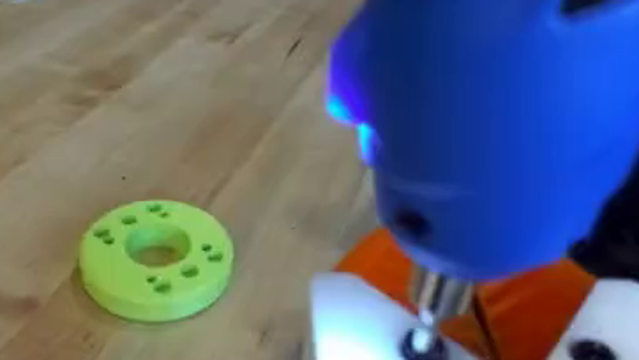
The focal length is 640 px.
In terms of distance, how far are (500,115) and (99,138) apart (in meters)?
0.445

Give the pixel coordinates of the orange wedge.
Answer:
(530, 302)

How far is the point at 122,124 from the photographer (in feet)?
1.660

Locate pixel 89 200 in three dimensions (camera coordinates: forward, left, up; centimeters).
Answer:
(42.6, 15.6, -1.4)

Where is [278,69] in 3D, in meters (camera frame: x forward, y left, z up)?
(0.626, 0.041, 0.107)

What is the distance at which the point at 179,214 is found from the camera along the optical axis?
397 millimetres

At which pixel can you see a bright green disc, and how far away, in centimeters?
[156, 258], 38.7 centimeters

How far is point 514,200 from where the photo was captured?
93 millimetres

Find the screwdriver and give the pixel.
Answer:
(530,57)

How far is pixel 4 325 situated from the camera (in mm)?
333

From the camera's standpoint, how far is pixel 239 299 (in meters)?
0.376

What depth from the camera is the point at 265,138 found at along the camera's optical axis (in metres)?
0.522

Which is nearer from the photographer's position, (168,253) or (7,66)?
(168,253)

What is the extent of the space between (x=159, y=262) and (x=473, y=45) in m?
0.332

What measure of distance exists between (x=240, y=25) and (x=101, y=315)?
42.7 centimetres

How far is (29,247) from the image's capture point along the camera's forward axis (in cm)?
38.1

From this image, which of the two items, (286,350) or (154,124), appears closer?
(286,350)

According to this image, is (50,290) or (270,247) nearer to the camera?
(50,290)

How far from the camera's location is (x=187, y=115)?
531 millimetres

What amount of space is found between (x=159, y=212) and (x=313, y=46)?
340 mm
